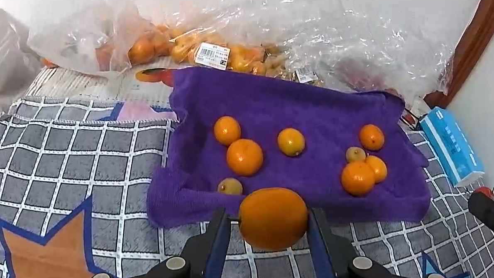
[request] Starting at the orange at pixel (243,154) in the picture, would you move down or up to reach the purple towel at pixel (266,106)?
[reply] up
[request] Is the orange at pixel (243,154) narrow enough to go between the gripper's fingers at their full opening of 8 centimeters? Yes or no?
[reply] yes
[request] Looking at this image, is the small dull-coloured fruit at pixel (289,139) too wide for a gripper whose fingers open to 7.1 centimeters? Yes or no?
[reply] no
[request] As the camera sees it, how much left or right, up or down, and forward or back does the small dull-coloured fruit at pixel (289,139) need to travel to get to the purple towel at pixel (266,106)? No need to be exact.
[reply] left 3 centimeters / up 5 centimeters / forward 7 centimeters
